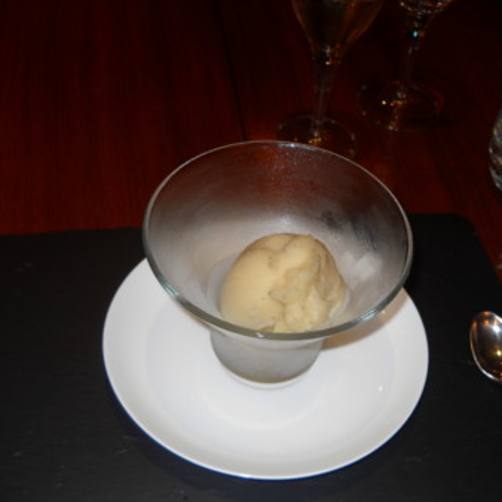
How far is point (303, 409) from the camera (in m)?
0.467
